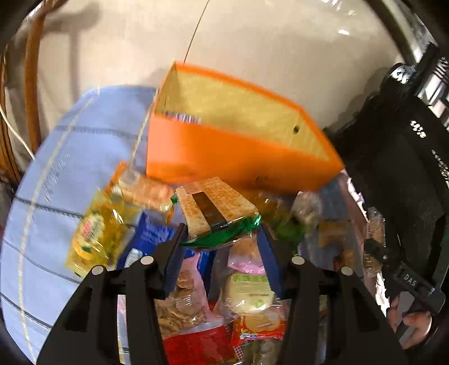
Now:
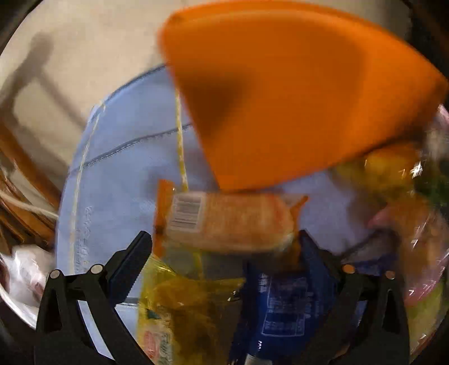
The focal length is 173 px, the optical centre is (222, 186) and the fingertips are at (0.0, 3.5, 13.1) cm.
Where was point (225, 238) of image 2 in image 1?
[142, 195]
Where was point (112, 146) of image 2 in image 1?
[95, 124]
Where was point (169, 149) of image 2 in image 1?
[129, 146]
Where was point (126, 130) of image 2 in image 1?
[107, 119]
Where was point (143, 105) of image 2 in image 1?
[124, 110]
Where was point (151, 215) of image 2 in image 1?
[108, 174]
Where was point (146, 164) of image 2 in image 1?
[114, 148]
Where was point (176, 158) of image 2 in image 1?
[131, 152]
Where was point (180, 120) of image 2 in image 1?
[141, 131]
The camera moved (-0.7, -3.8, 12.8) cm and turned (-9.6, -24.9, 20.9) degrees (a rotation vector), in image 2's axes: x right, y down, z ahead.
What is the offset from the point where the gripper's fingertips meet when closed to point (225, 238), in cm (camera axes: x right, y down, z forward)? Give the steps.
Same point in image 1: (142, 195)
Lens distortion: small
With the camera's turn undone = (142, 195) rotated by (9.6, 24.9, -20.9) degrees = (224, 179)
Disparity in y = 179 - 238 = -59 px
Pixels from centre = 179 - 186 = -7 px
Depth = (focal length * move down - pixels from centre * move ahead) / disparity = (173 * (-3.8) - (-7) * 12.8) / (-59) = (-657.4 - (-89.6)) / (-59) = -567.8 / (-59) = 9.6 cm
Right of the camera = (x - centre x) * depth / focal length = (225 - 222) * 9.6 / 173 = 0.2 cm
Down from the camera = (y - centre y) * depth / focal length = (238 - 186) * 9.6 / 173 = 2.9 cm
Offset = (right, down, depth) - fingertips = (0.2, 2.9, 9.6) - (0.0, 3.5, 13.1) = (0.2, -0.6, -3.5) cm
Between the fingers? maybe
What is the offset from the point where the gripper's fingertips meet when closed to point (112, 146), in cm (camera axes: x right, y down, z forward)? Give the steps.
Same point in image 1: (95, 124)
Lens distortion: too large to triangulate
Depth: about 18.5 cm
Right of the camera: about -13.9 cm
Down from the camera: about -5.1 cm
Offset = (right, down, depth) - fingertips = (-13.9, -5.1, 18.5) - (0.0, 3.5, 13.1) = (-13.9, -8.6, 5.4) cm
Between the fingers? no
